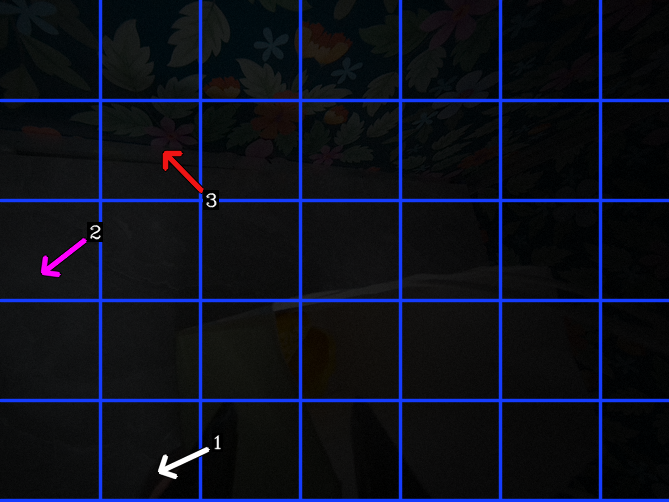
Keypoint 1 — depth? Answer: 25.7 cm
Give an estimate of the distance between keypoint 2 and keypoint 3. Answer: 18.7 cm
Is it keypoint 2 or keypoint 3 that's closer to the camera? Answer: Keypoint 2
